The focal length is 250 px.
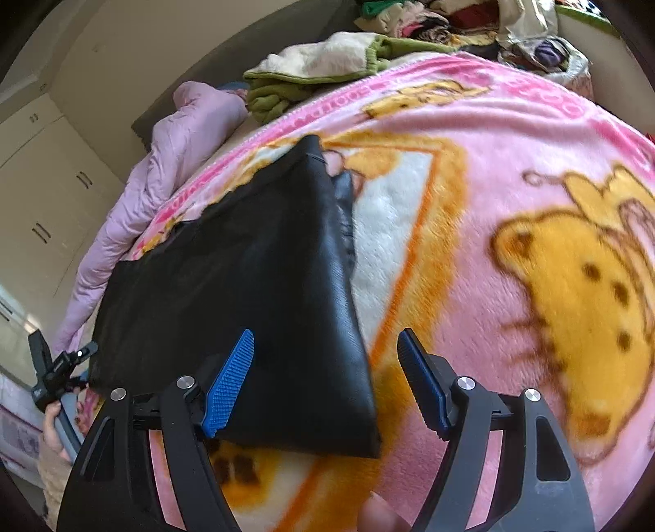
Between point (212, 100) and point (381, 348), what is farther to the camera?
point (212, 100)

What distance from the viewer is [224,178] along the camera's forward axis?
0.465 m

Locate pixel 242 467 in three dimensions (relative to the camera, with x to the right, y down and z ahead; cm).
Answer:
(-5.3, 12.6, 11.7)

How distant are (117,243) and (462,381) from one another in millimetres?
1033

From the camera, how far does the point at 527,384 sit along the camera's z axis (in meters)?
0.080

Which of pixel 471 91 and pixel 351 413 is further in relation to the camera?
pixel 471 91

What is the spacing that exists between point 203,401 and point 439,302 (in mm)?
123

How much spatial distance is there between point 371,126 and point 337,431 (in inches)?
12.97

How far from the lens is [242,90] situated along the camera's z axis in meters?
1.137

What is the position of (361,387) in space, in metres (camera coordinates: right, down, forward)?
(0.015, 0.051, 0.099)

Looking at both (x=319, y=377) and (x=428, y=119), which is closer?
(x=319, y=377)

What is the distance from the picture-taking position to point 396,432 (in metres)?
0.098

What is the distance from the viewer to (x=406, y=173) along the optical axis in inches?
8.35

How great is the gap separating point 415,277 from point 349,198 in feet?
0.354

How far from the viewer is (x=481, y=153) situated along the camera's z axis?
17.8 centimetres

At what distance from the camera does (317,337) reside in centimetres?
11.6

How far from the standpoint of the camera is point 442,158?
0.200 meters
